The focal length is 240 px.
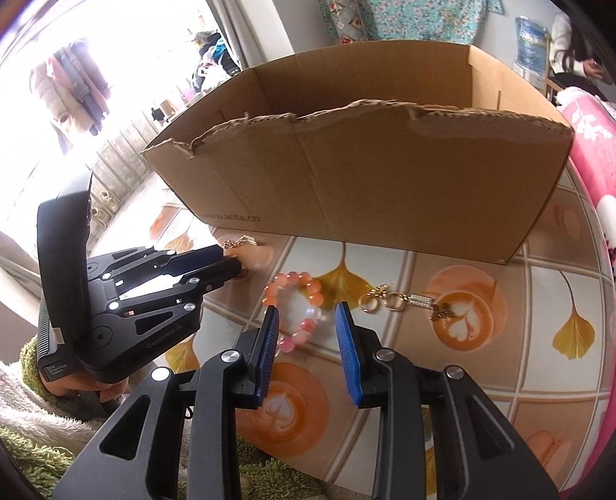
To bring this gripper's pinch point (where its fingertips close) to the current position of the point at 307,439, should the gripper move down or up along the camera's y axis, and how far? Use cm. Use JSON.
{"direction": "down", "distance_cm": 7.4}

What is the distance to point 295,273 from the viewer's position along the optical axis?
0.562ft

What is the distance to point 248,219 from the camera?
200mm

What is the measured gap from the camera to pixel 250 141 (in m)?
0.118

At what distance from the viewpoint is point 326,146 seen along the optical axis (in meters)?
0.106

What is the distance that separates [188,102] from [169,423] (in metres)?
1.604

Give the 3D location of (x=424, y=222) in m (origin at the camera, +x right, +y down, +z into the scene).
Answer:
(0.071, -0.019, 0.128)

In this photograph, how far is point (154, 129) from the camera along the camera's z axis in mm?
1753

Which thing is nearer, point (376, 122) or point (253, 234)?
point (376, 122)

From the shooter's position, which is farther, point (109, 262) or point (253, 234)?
point (253, 234)

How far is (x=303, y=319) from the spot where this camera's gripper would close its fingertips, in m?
0.021

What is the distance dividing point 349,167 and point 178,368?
0.195 meters

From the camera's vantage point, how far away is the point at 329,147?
4.18 inches

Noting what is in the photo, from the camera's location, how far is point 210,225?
249mm

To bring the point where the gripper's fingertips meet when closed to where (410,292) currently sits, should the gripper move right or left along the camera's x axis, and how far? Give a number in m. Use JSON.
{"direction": "right", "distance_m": 0.068}

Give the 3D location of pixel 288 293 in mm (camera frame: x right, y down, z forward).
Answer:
(-12, 29, 171)

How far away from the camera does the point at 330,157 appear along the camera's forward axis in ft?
0.367

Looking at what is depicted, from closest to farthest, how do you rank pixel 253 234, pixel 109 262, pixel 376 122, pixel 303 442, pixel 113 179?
pixel 376 122, pixel 303 442, pixel 109 262, pixel 253 234, pixel 113 179

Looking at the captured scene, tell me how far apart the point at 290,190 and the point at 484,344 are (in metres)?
0.158

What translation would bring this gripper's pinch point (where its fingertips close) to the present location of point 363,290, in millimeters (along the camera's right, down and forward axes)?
(38, -12, 25)

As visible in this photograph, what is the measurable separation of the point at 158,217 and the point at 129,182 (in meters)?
2.180

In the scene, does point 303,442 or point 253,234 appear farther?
point 253,234

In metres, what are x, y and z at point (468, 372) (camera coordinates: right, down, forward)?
(0.097, 0.070, 0.102)

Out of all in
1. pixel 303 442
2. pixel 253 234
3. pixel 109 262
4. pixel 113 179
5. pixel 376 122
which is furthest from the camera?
pixel 113 179

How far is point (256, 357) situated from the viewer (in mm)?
78

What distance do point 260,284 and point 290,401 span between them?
93 mm

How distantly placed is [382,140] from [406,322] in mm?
105
